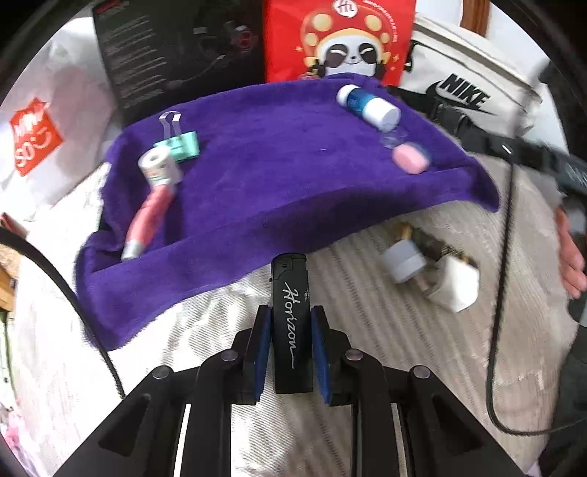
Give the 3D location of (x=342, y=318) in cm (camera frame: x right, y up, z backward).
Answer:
(3.1, -3.8, -12.6)

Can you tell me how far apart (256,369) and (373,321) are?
80 millimetres

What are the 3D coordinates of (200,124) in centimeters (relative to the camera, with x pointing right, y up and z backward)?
(-10.3, 14.9, -21.2)

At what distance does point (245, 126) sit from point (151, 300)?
200 millimetres

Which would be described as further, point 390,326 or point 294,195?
point 294,195

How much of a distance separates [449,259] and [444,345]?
5.7 cm

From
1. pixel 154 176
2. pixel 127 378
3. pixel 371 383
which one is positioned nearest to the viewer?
pixel 371 383

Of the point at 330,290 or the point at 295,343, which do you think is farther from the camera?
the point at 330,290

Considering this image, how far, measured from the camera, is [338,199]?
119mm

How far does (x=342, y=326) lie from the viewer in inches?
4.87

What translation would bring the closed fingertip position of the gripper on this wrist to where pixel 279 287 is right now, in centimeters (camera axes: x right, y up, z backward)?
(-0.6, 1.6, 0.8)

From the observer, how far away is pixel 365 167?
0.184 m

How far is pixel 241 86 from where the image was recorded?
0.239 m

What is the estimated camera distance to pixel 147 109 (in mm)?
208

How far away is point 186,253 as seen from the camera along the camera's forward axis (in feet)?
0.350

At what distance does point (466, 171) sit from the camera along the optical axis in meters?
0.146

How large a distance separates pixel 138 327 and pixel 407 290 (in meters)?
0.178

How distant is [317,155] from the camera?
0.189 meters

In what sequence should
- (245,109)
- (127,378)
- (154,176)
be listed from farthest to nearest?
1. (245,109)
2. (154,176)
3. (127,378)

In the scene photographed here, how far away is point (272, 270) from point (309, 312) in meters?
0.033

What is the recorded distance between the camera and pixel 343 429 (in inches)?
3.67

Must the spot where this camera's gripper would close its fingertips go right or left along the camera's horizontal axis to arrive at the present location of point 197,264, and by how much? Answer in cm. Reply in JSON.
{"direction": "left", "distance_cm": 4.9}

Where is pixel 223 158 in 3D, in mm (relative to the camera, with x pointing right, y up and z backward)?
(-61, 88, -188)

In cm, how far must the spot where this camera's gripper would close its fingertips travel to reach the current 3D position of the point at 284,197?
8.3

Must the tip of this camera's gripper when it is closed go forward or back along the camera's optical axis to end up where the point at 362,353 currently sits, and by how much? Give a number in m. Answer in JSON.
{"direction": "back", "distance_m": 0.052}

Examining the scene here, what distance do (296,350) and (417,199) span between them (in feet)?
0.443

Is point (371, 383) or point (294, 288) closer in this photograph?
point (371, 383)
